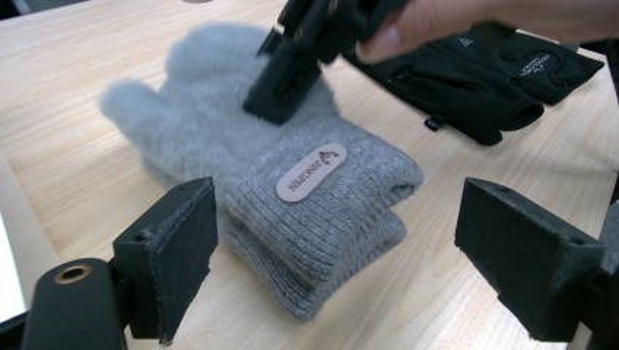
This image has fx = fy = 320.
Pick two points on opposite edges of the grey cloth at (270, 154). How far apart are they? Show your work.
Actual size ≈ 16.5 cm
Edge pixels: (171, 54), (373, 258)
Size in pixels = √((373 - 171)² + (258 - 54)²) = 287 px
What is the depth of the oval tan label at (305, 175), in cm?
14.8
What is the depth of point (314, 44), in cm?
13.2
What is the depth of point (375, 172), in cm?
13.6
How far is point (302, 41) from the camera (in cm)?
13.2
